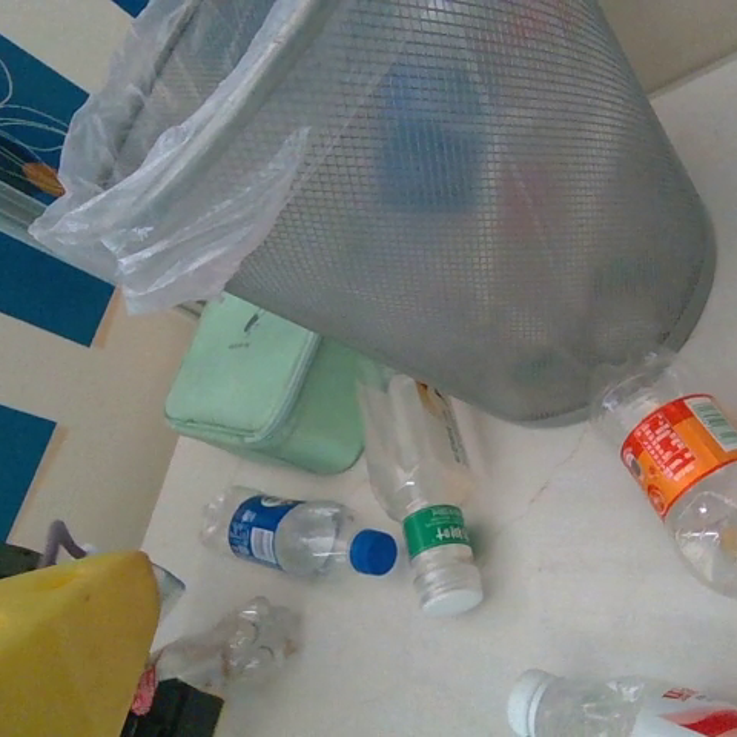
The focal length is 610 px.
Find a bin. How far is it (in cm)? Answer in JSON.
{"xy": [467, 201], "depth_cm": 23.0}
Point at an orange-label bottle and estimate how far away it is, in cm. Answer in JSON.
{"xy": [696, 478], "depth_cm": 26.6}
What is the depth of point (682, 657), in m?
0.292
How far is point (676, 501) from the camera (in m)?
0.271
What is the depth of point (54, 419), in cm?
76.3
